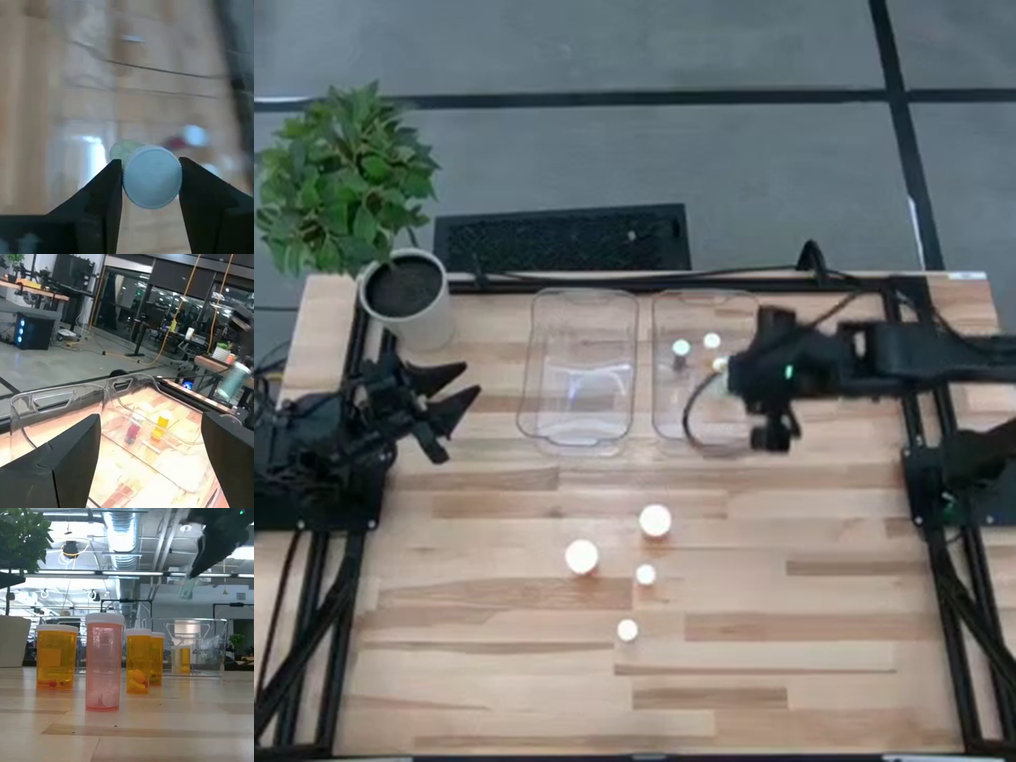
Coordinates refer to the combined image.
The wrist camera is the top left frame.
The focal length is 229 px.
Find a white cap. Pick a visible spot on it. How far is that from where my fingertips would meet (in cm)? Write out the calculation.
Where the fingertips would meet: pixel (140, 166), depth ~ 10.9 cm
White cap: pixel (152, 176), depth ~ 9.4 cm
Forward = object depth - fingertip depth = 9.4 - 10.9 = -1.5 cm
Right of the fingertips ~ 0.4 cm
Down from the fingertips ~ 0.1 cm
Straight-line distance = sqrt(forward**2 + right**2 + down**2) = sqrt((-1.5)**2 + 0.4**2 + 0.1**2) = 1.6 cm
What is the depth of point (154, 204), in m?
0.09
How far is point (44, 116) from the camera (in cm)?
30.1
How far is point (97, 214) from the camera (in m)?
0.07
